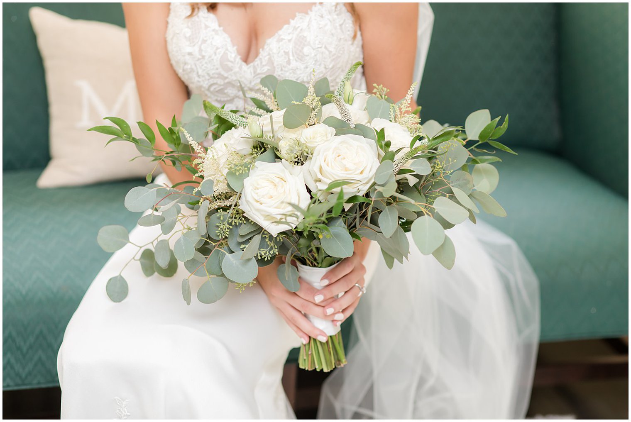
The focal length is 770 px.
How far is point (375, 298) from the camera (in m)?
1.259
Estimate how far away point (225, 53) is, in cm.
120.1
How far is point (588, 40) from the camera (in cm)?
155.1
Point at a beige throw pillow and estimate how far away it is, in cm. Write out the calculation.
Location: (87, 100)
Opposite edges: (74, 19), (99, 181)
Size in pixels = sqrt((99 - 74)^2 + (181 - 19)^2) = 164 px
Real size: about 32.2 cm
Distance = focal length * real size / size in pixels = 770 * 32.2 / 164 = 151.2 cm
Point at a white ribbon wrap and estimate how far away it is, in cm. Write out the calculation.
Location: (315, 282)
Opposite edges: (310, 267), (327, 335)
Size in pixels = sqrt((327 - 310)^2 + (335 - 267)^2) = 70 px
Real size: about 9.5 cm
Distance = focal length * real size / size in pixels = 770 * 9.5 / 70 = 104.5 cm
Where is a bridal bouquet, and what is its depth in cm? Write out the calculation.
Location: (304, 189)
Opposite edges: (99, 232), (509, 151)
Size in pixels = sqrt((509 - 99)^2 + (232 - 151)^2) = 418 px
Real size: about 51.8 cm
Distance = focal length * real size / size in pixels = 770 * 51.8 / 418 = 95.4 cm
